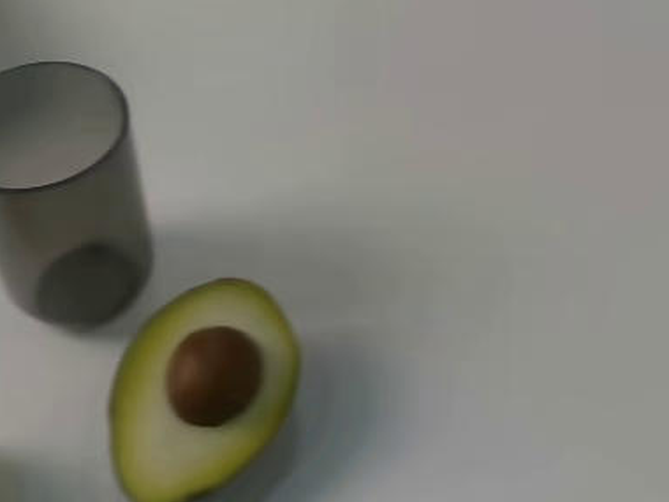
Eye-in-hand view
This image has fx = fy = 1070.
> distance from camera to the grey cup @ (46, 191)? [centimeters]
Approx. 37.8 centimeters.
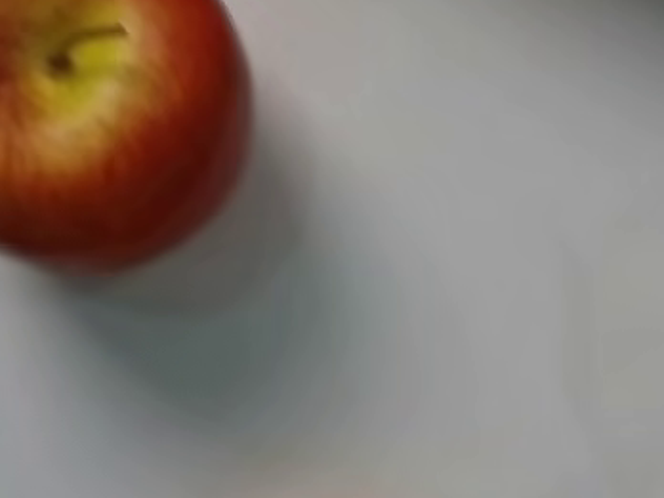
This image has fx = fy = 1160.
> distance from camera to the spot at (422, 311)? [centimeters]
Approx. 32.1 centimeters.
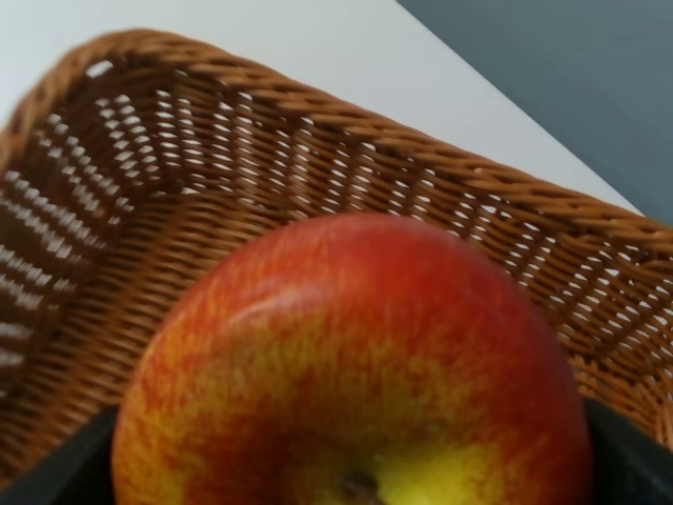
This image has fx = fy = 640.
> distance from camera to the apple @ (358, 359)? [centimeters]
Approx. 8.5 centimeters.
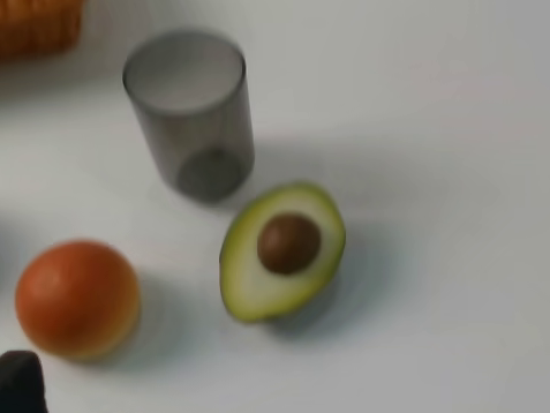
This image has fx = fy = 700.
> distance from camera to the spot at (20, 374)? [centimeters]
Approx. 11.0 centimeters.
